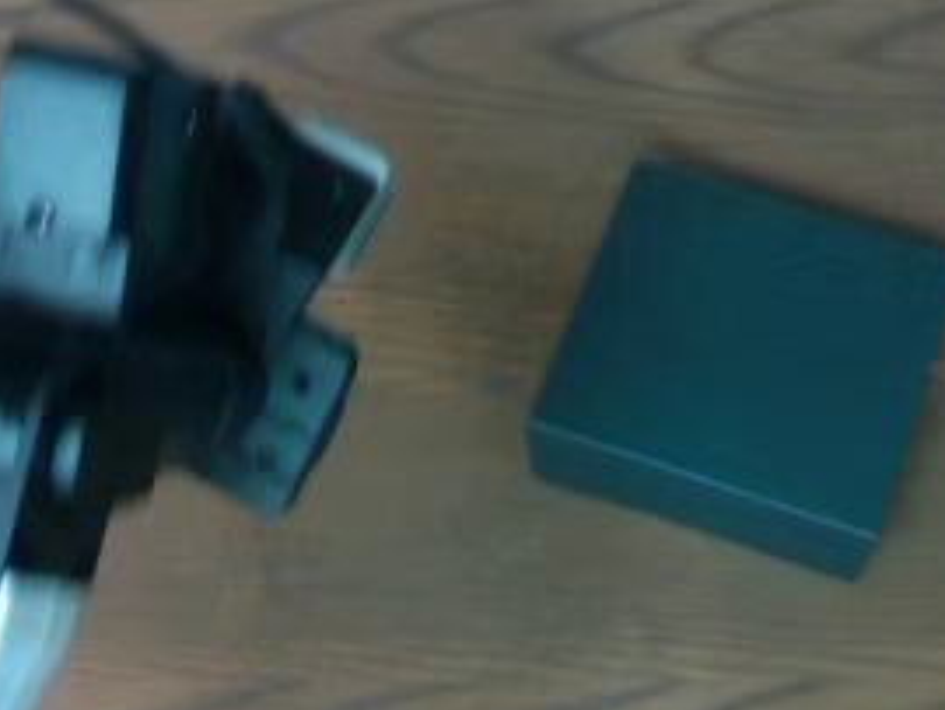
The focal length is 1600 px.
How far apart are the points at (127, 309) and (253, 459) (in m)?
0.132
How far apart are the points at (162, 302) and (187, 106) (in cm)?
8.2
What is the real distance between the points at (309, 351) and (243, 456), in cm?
4.5
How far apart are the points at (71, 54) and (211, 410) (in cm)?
12.4
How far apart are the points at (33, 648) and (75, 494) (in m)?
0.043
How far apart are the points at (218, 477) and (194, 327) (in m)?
0.076
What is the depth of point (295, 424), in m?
0.562
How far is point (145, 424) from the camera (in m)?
0.432
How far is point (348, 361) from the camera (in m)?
0.557
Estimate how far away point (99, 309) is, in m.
0.436
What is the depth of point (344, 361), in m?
0.557
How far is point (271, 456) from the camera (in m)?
0.564
